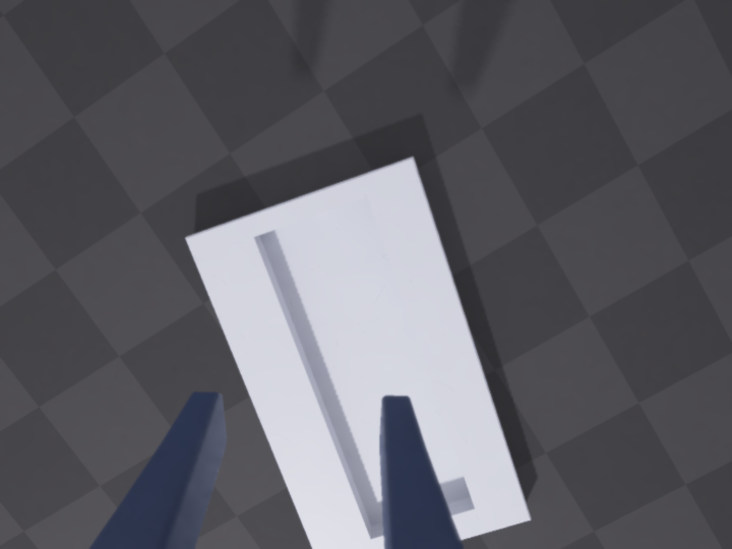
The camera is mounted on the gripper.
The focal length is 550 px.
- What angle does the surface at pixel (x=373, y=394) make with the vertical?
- 90 degrees
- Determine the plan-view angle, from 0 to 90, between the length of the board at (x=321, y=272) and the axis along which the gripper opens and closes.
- 69 degrees
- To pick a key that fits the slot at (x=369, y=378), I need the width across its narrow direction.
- 4 centimeters
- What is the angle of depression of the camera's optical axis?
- 79 degrees
